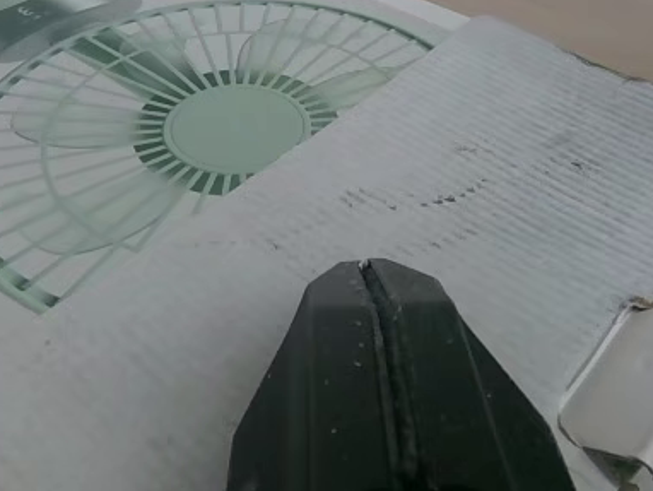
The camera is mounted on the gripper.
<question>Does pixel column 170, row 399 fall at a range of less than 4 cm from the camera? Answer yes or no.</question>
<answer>no</answer>
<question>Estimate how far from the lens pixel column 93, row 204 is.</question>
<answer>about 12.3 cm</answer>
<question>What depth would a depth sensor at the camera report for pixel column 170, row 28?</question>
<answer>about 17.1 cm</answer>
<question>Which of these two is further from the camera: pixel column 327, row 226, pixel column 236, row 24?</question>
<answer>pixel column 236, row 24</answer>
